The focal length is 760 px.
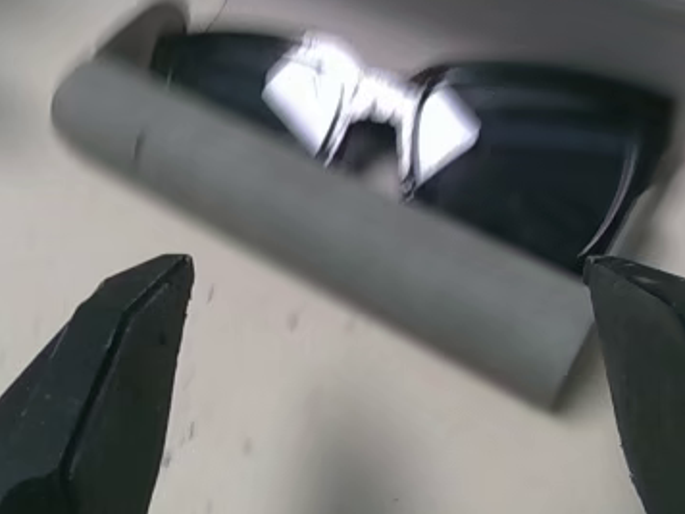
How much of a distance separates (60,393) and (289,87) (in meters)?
0.13

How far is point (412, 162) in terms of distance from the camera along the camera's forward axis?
0.19m

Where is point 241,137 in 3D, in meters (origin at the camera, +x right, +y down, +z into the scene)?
(-0.025, -0.030, 0.189)

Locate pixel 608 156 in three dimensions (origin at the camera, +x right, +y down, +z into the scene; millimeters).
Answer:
(63, -24, 182)

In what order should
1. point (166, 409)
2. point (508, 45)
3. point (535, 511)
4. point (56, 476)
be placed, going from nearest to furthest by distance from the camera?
point (56, 476)
point (166, 409)
point (535, 511)
point (508, 45)

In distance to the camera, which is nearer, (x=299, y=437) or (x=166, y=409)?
(x=166, y=409)

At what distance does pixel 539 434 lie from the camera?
0.564ft

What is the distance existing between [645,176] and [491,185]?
0.04 metres

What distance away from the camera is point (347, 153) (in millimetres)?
198

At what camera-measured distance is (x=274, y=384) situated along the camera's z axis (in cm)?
18.2

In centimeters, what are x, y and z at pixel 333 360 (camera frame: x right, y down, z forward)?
(-0.2, 2.4, 18.4)

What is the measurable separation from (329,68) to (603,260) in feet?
0.34

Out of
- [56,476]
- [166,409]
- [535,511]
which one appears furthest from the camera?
[535,511]

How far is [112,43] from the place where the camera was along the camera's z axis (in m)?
0.21

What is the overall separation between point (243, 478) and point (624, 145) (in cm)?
11.7

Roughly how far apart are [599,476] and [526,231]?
5.5cm

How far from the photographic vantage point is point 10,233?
0.21 m

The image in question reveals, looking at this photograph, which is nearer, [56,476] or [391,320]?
[56,476]

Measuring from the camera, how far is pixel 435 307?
177mm

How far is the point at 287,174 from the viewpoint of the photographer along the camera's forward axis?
18.4 cm

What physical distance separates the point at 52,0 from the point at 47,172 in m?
0.08

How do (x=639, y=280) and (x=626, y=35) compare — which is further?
(x=626, y=35)

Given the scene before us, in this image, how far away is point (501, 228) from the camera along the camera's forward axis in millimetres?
178
